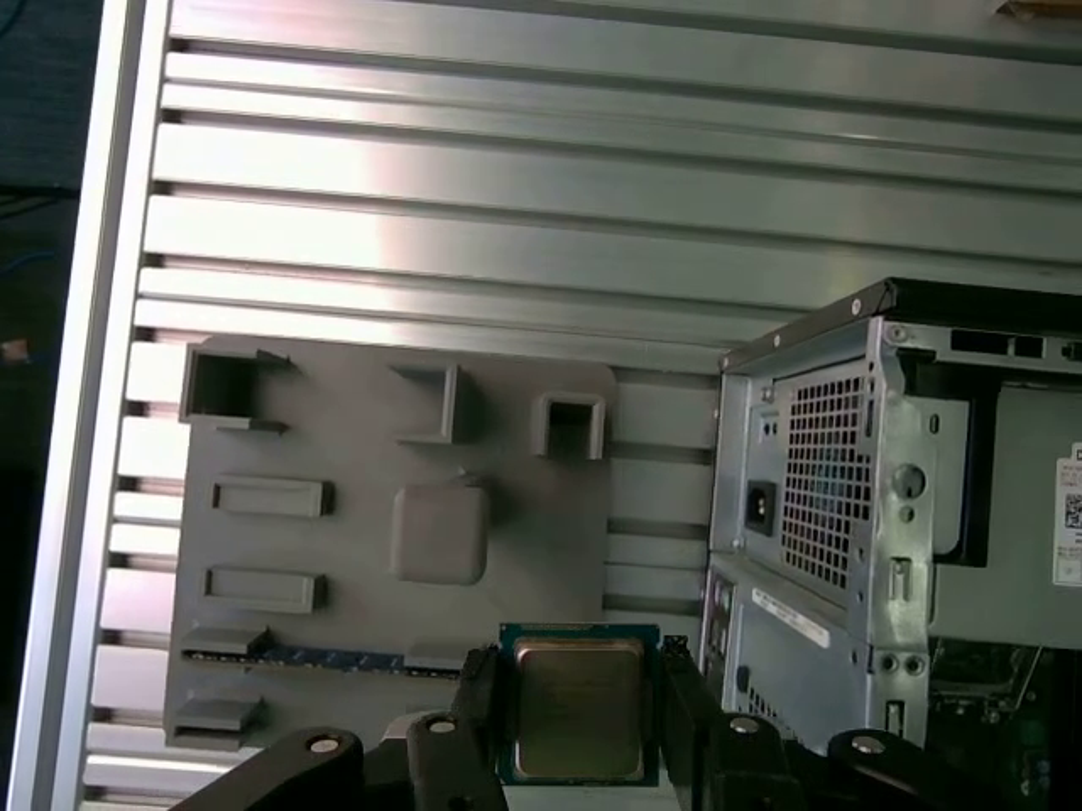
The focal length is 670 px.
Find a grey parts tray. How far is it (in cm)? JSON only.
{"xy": [433, 531], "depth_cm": 20.4}
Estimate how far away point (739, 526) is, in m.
0.335
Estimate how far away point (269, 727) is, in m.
0.336
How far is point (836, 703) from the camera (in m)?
0.195
